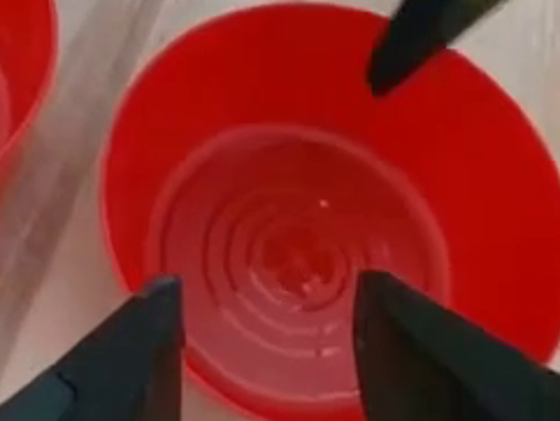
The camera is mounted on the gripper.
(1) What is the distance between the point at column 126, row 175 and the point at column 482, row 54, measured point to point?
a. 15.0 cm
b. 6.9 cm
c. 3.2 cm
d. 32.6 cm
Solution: a
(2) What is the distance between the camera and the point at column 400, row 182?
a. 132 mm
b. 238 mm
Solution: b
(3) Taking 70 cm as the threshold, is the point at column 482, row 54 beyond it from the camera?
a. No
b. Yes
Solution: a
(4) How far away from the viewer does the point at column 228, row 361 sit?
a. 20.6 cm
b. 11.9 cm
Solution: a
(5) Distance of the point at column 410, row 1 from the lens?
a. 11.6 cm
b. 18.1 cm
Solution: b
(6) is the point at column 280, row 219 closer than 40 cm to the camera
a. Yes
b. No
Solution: a
